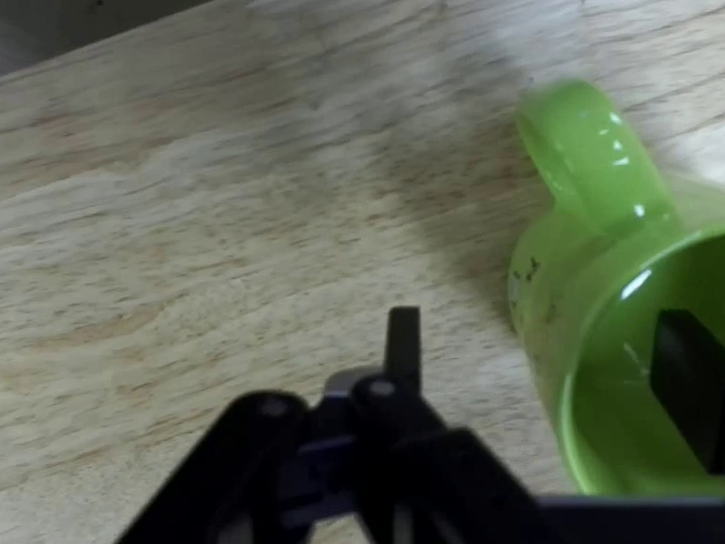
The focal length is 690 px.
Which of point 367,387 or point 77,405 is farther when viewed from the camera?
point 77,405

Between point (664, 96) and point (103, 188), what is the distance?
0.190m

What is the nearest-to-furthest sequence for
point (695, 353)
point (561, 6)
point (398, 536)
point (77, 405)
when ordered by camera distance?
point (398, 536), point (695, 353), point (561, 6), point (77, 405)

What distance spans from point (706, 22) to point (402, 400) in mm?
170

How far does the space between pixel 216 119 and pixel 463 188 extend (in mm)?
85

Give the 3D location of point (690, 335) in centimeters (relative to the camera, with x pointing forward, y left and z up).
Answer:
(14.3, -7.1, -1.4)

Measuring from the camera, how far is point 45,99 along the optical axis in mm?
234

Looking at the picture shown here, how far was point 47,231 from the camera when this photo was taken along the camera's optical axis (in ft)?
0.809

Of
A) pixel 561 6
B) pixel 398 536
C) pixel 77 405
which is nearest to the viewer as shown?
pixel 398 536

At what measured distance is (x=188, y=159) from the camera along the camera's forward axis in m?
0.236

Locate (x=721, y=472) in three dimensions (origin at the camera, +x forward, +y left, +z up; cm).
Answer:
(13.1, -7.1, -3.9)

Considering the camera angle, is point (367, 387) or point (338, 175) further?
point (338, 175)

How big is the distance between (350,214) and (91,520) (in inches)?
6.32

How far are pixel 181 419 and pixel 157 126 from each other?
108 millimetres

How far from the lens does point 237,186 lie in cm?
23.7

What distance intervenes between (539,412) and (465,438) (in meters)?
0.164

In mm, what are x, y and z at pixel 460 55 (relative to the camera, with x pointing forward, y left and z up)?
(219, -32, 70)

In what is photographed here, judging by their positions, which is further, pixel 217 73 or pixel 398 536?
pixel 217 73

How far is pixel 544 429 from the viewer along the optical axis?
255mm

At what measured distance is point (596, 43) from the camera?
0.214m

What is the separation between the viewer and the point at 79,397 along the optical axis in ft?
0.867

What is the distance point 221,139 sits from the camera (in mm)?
233

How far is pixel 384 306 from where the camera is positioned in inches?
9.65
